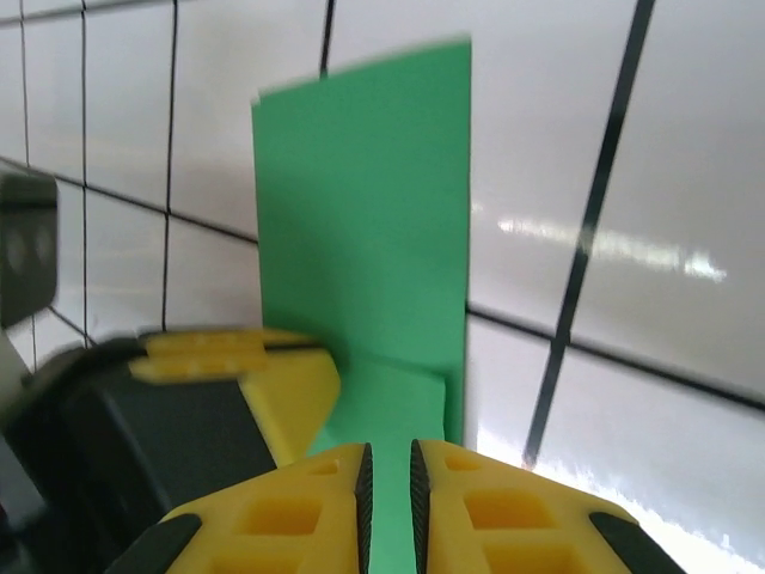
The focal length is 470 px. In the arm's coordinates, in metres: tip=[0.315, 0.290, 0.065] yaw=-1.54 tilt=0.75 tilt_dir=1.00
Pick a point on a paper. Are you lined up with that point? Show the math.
Paper: pixel (371, 239)
Where the gripper would land if lowered vertically: (507, 397)
Offset right in the picture ~ -0.048 m
Offset up in the picture ~ 0.047 m
Picture right, in the arm's axes = (cos(yaw), sin(yaw)) = (cos(-1.54), sin(-1.54)) = (0.031, -1.000)
Picture up, in the arm's axes = (-sin(yaw), cos(yaw)) = (1.000, 0.031)
Move = offset right * picture right + offset up * picture up = -0.048 * (0.031, -1.000) + 0.047 * (1.000, 0.031) = (0.046, 0.049) m
Target = tip + move = (0.315, 0.290) + (0.046, 0.049) = (0.361, 0.339) m
Length of the move = sqrt(0.046**2 + 0.049**2) = 0.067 m
Lined up (within 0.02 m)? 0.067 >= 0.02, so no
